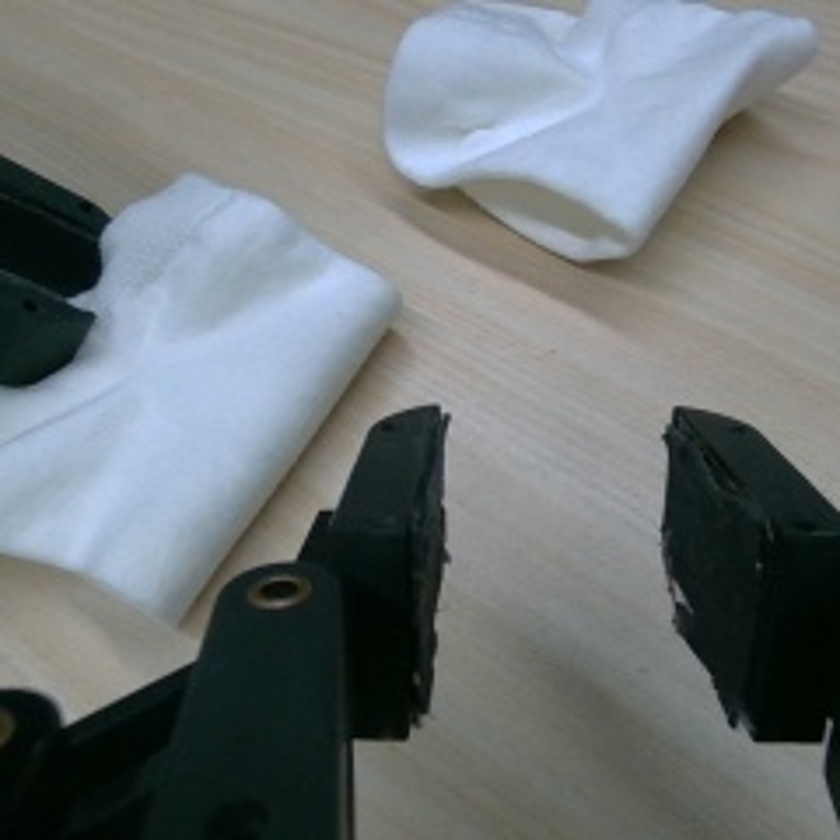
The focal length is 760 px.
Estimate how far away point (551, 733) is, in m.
0.127
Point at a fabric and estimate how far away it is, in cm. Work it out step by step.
Position in the image: (99, 474)
Endpoints: (16, 554), (260, 199)
Apparent size = √((260 - 16)² + (554 - 199)²) = 431 px
Physical size ≈ 8.4 cm
Distance from the camera = focal length × physical size / apparent size = 760 × 8.4 / 431 = 14.8 cm
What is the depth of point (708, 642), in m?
0.083
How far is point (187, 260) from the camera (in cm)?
15.8
